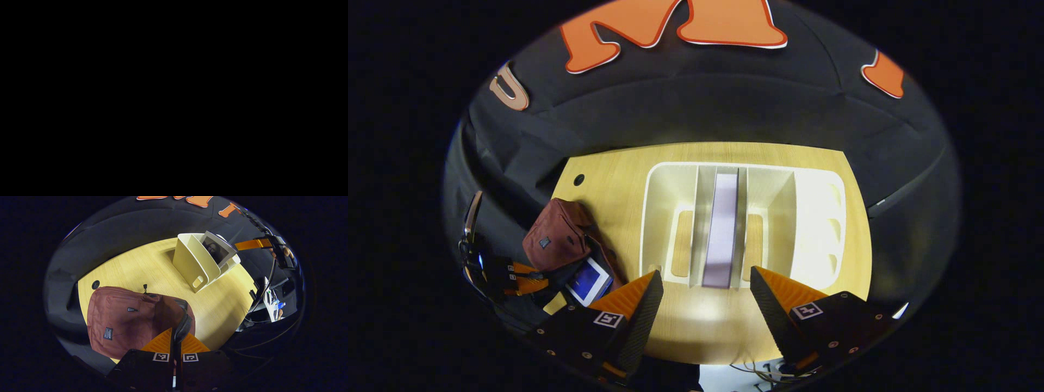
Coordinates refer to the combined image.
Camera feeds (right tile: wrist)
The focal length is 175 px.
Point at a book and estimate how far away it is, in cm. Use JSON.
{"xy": [722, 229], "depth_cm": 18.1}
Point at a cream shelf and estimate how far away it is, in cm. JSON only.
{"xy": [815, 218], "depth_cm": 23.2}
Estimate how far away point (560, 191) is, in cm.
52.6
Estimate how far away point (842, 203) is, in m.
0.22
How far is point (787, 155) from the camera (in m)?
0.47
